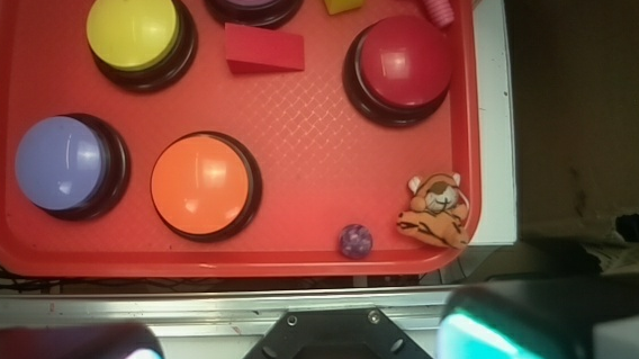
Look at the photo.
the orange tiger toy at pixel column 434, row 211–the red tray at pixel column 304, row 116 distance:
0.130 m
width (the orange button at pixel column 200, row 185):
0.079 m
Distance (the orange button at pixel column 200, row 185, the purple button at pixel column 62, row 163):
0.106 m
